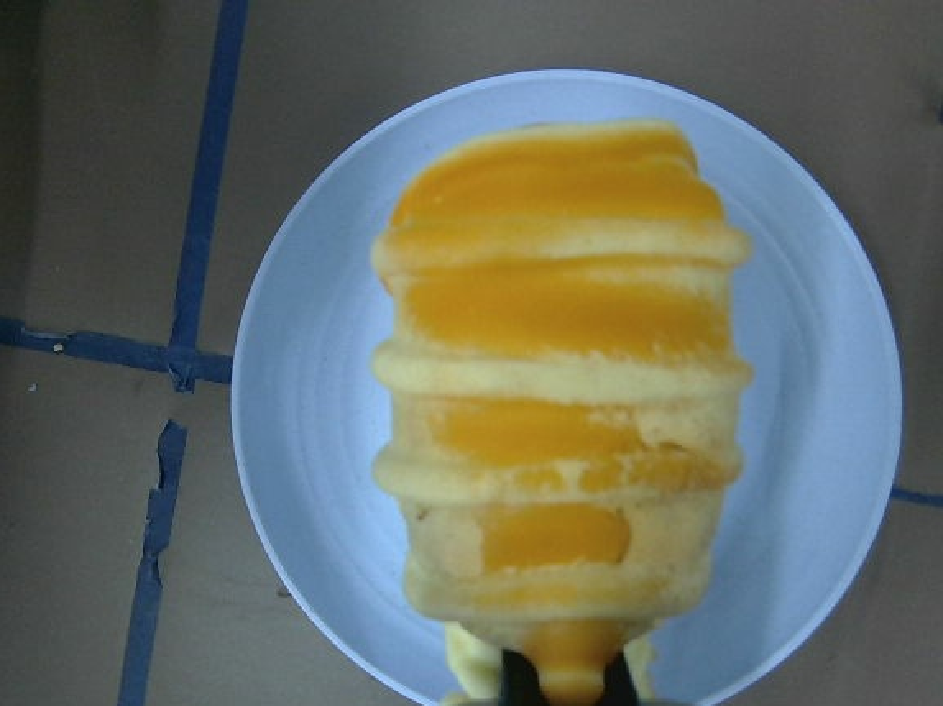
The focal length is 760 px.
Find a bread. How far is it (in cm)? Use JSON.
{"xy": [561, 368], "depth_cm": 12.9}
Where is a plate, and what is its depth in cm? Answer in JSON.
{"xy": [814, 327], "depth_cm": 23.2}
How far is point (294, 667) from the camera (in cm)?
26.3
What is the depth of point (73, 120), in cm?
27.2
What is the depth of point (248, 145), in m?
0.27
